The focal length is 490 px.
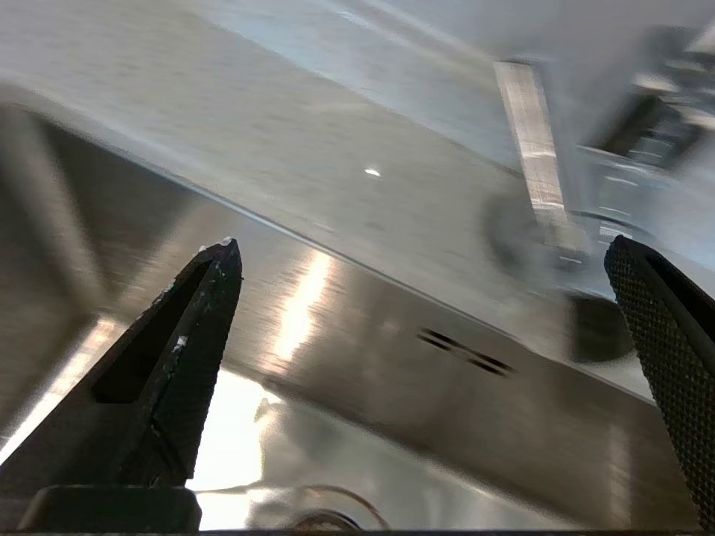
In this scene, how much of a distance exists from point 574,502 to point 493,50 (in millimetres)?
324

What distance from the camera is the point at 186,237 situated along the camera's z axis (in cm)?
26.5

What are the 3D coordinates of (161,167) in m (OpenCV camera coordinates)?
(-0.089, -0.046, 0.226)

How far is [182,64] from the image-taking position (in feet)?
0.82

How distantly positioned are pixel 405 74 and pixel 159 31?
13.0 centimetres

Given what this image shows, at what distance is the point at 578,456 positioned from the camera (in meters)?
0.30

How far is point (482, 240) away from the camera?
23.8 centimetres

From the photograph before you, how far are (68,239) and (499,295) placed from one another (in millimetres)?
270

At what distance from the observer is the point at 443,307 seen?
23.1cm

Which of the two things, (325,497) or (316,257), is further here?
(325,497)

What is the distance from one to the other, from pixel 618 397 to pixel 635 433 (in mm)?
42

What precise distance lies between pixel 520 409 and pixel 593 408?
0.141 feet

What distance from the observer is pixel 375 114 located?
10.33 inches

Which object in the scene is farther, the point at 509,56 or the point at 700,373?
the point at 509,56

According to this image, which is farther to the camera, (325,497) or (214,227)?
(325,497)

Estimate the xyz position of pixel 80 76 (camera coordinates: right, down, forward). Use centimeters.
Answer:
(-12.9, -9.0, 23.3)

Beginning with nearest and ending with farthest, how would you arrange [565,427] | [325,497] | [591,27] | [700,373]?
[700,373], [591,27], [565,427], [325,497]

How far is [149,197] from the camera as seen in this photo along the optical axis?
24.6cm

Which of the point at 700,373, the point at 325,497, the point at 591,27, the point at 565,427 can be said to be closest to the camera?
the point at 700,373

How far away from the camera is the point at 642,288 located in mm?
96

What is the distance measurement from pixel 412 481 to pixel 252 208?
270mm

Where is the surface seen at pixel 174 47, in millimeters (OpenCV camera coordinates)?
(-94, -114, 254)

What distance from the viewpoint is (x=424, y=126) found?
26.6cm
